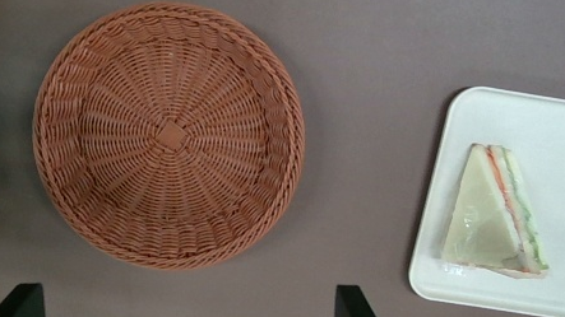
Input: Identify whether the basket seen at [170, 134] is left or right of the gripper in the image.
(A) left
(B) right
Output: (A) left
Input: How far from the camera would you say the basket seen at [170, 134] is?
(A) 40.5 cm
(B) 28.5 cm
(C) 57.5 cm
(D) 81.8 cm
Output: (C) 57.5 cm
